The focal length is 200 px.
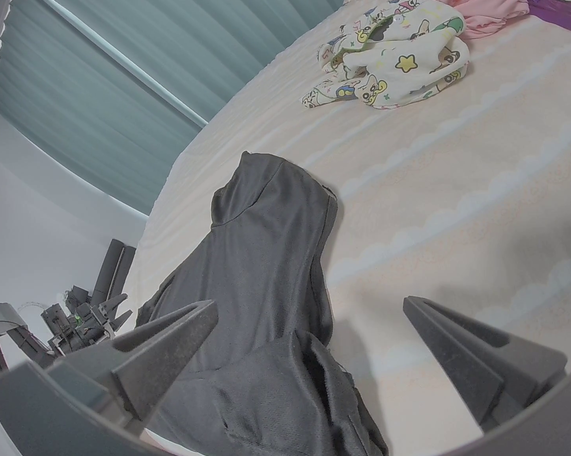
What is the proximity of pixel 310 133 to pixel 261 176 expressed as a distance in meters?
0.10

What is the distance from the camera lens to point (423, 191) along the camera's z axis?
0.14 meters

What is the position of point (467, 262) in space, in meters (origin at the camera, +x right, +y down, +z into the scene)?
(0.119, 0.027, 0.105)

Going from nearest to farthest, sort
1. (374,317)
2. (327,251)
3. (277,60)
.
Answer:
(374,317) → (327,251) → (277,60)

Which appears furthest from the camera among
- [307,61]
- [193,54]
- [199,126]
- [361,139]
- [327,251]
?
[199,126]

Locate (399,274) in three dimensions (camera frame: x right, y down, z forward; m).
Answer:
(0.083, 0.036, 0.137)

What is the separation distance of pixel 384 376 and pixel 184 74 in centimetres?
177.2

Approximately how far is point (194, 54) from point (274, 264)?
159.0 centimetres

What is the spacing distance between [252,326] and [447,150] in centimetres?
25.4

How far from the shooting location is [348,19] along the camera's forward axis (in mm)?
459

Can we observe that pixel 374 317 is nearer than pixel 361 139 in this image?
Yes

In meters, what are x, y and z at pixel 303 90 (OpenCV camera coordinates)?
(0.034, -0.301, 0.388)

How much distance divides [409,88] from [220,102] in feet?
5.21

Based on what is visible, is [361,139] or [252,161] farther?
[252,161]

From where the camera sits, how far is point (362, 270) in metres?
0.16

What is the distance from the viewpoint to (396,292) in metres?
0.13

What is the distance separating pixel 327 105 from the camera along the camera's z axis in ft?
0.96

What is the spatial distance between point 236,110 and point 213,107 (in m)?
0.84

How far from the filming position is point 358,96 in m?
0.23

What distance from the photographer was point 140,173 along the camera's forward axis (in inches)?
72.56

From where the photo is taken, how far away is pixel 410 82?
6.23 inches

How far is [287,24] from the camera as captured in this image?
0.93m

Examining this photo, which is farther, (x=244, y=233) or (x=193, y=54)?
(x=193, y=54)
